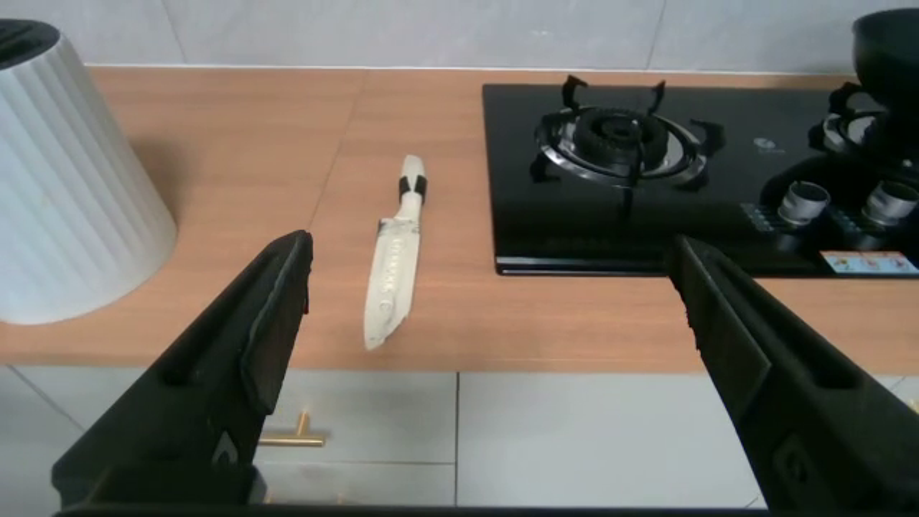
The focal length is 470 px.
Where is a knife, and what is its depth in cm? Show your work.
Position in the image: (394, 269)
Edges: (375, 250), (418, 256)
Span in the image = sqrt((418 - 375)**2 + (256 - 250)**2) = 43 px
True span ~ 3.9 cm
Depth = focal length * true span / span in the image = 470 * 3.9 / 43 = 42.6 cm
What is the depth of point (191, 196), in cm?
51.2
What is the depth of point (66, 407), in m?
0.413
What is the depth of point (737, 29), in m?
0.726
